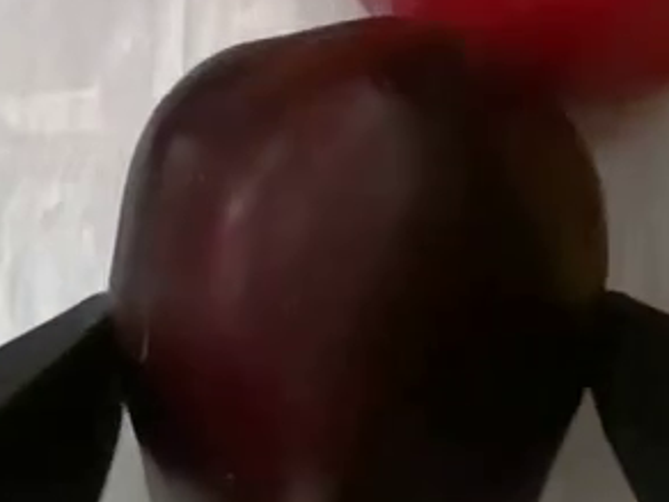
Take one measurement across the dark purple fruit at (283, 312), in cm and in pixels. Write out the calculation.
Physical size ≈ 5.7 cm
Edges: (117, 312), (587, 312)
Apparent size = 587 - 117 = 470 px
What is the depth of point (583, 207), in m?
0.09
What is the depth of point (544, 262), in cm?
8.6
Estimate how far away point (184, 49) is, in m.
0.14
